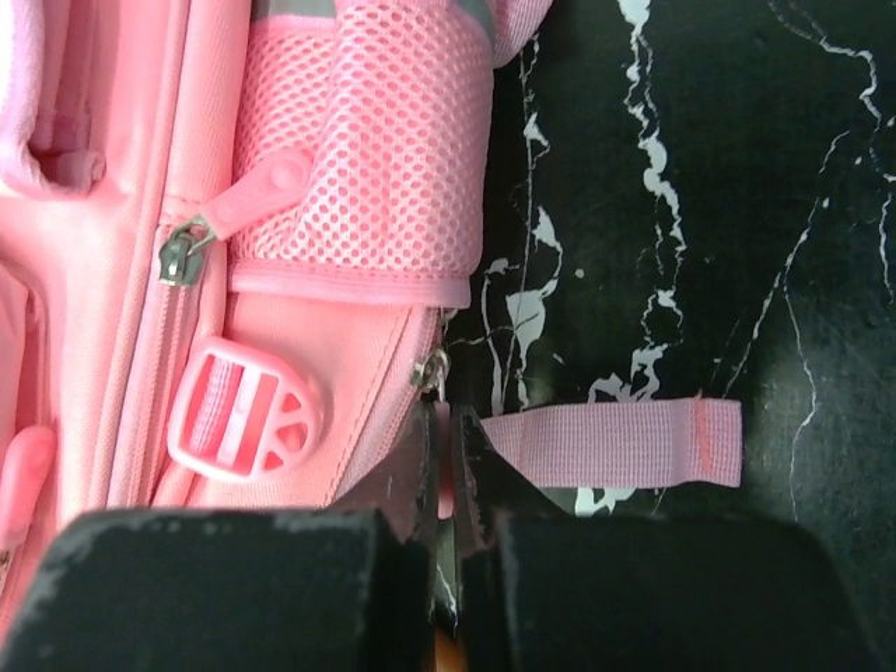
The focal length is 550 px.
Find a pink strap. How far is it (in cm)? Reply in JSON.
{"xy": [654, 444], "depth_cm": 15.8}
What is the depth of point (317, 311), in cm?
14.6
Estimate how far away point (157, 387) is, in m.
0.139
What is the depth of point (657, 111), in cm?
16.7
